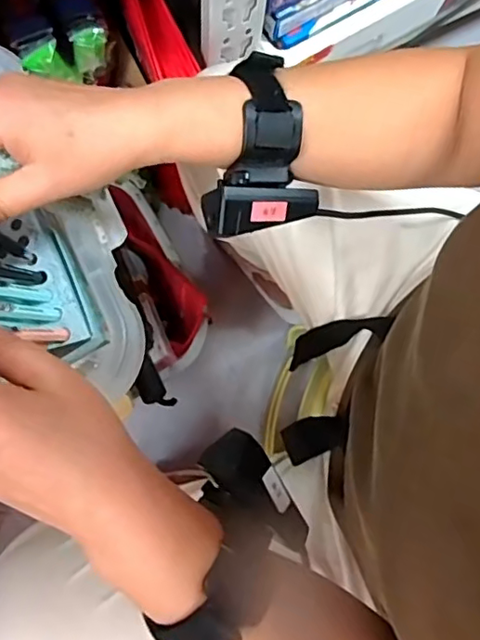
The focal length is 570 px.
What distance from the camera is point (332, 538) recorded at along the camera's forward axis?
0.485 m

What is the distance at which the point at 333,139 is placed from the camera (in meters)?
0.334

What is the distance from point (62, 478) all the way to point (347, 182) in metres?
0.241

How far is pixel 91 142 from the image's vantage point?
0.287m

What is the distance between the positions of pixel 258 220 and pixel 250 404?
0.631 meters

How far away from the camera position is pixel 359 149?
1.111 ft

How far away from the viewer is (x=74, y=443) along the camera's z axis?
260mm

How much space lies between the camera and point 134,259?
770 millimetres

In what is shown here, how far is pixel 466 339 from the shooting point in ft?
0.904

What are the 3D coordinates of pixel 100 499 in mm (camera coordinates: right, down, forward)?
(-64, 78, 265)

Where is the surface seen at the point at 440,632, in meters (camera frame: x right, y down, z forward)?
(0.075, 0.116, 0.240)

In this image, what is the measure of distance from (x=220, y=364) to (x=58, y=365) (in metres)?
0.667

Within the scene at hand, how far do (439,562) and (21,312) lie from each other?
0.272 metres

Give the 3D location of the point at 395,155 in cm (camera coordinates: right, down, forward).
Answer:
(9.4, -10.3, 34.3)

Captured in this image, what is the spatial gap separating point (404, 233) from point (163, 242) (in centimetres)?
32.4

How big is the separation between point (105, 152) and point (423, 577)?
24.6 cm

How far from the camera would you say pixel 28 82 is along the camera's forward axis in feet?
0.935

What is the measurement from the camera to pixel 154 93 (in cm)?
30.4
